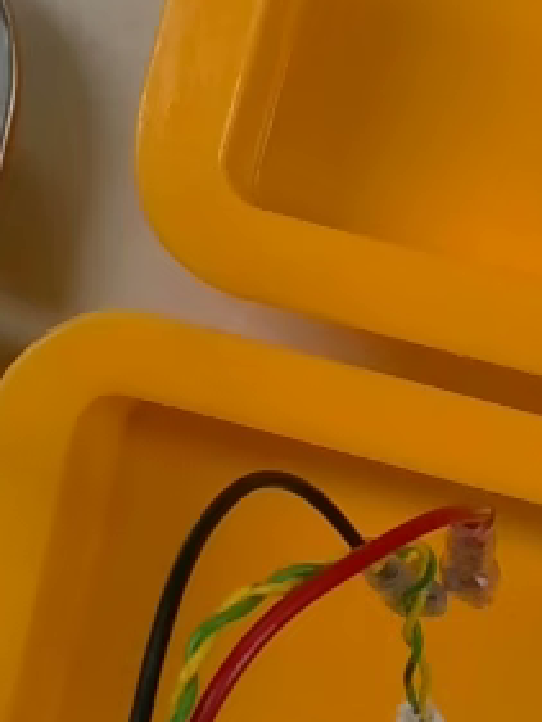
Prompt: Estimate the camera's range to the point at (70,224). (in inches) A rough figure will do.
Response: Approx. 10 inches

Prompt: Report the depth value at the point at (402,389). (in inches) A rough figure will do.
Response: Approx. 7 inches

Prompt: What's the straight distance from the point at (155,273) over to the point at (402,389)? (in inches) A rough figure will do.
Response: Approx. 3 inches

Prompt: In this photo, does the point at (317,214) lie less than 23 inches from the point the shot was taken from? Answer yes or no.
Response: Yes

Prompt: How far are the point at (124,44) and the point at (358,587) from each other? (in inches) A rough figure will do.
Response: Approx. 5 inches

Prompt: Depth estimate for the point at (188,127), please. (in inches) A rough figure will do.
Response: Approx. 7 inches

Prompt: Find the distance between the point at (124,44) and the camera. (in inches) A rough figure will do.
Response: Approx. 10 inches

